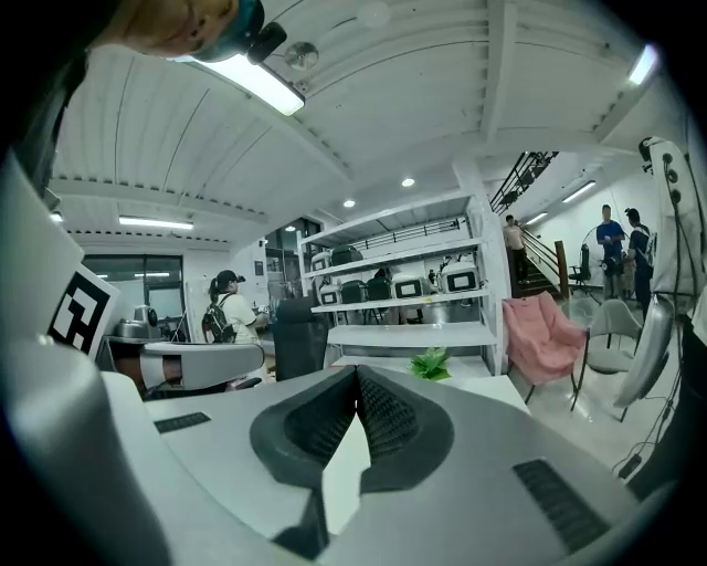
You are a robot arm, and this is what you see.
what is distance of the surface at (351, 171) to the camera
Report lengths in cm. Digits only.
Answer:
221.4
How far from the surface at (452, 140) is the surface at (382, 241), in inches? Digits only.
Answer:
219.3
